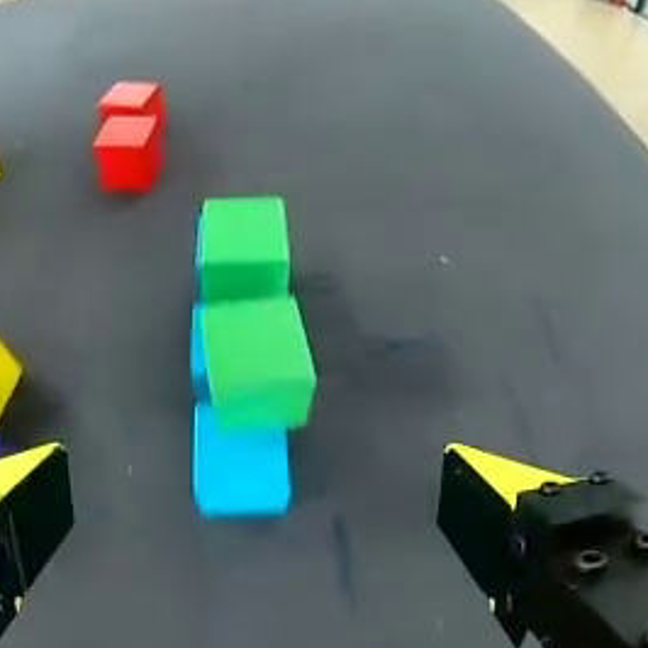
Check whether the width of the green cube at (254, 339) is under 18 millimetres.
No
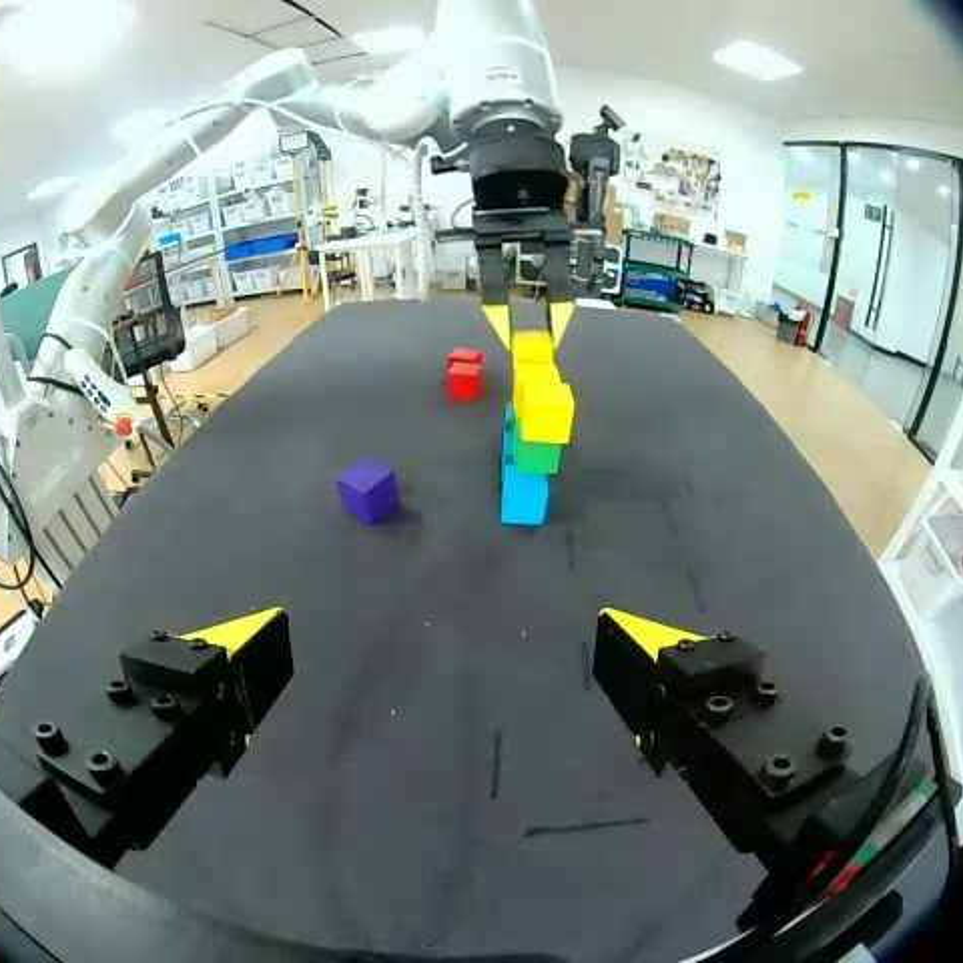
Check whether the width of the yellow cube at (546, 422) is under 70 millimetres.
Yes
